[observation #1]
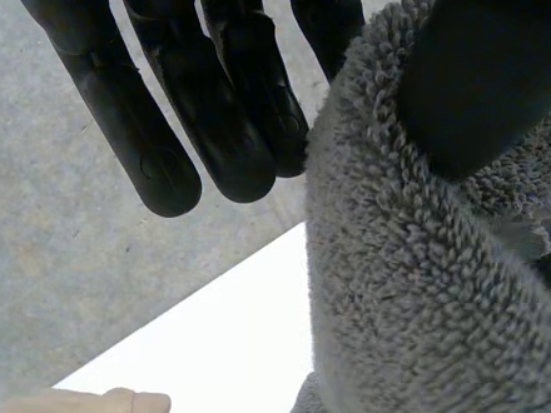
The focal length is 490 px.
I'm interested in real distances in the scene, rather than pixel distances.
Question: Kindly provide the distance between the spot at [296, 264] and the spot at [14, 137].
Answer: 368 mm

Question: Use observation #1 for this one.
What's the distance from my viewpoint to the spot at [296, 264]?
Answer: 600 mm

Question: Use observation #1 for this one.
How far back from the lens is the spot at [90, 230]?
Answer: 637 mm

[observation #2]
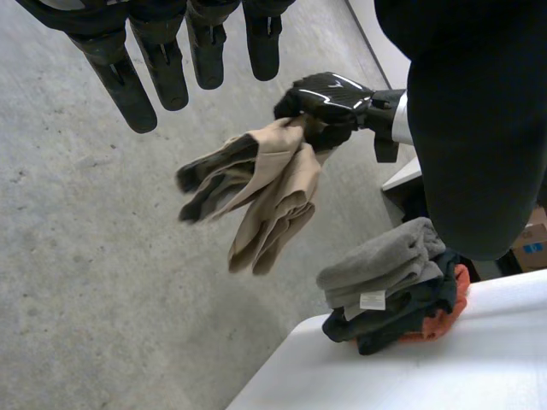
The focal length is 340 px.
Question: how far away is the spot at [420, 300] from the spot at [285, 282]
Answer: 476 mm

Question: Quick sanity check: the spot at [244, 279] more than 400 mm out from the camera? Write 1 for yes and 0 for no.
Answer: 1

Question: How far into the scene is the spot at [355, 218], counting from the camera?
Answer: 1407 mm

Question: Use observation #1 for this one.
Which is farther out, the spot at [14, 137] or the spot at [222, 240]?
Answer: the spot at [222, 240]

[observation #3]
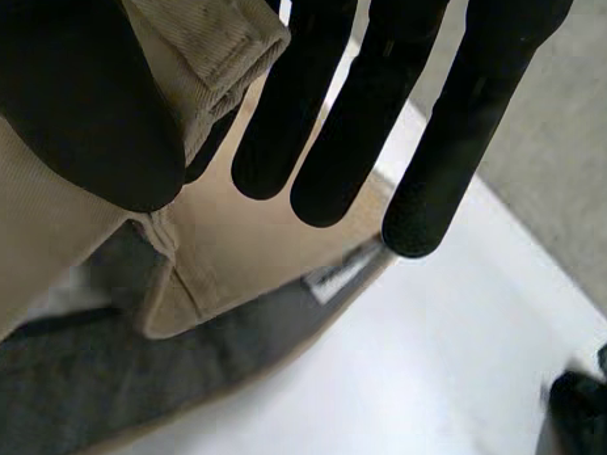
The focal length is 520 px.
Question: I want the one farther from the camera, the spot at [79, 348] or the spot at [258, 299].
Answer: the spot at [258, 299]

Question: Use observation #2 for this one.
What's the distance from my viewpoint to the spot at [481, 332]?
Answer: 519 mm

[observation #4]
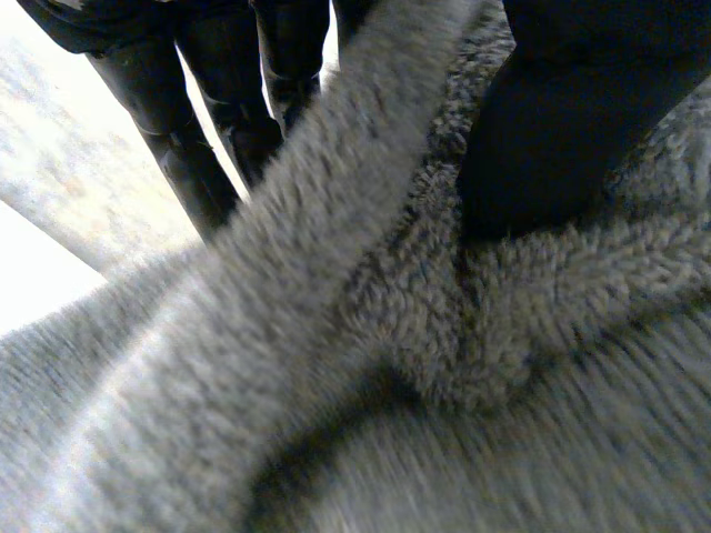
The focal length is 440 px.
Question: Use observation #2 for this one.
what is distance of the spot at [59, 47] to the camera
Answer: 702 mm

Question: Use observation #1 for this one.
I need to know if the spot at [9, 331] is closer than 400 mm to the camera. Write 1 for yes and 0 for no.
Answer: 0

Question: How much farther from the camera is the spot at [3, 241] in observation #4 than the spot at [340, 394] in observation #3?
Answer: 126 mm

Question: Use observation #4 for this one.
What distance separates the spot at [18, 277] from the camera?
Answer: 353 mm

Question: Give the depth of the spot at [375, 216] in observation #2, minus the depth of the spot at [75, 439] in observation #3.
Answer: 1411 mm

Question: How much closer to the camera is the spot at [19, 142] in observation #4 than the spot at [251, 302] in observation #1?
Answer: 153 mm

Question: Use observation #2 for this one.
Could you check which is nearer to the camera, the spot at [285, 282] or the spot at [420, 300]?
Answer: the spot at [420, 300]

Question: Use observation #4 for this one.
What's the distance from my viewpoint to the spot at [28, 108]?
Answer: 414 mm

